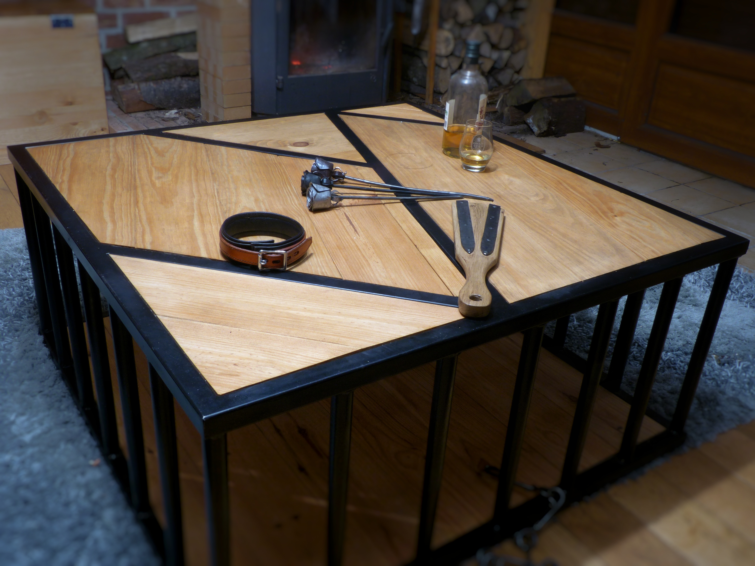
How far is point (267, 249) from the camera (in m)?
1.068
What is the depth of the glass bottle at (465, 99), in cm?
153.5
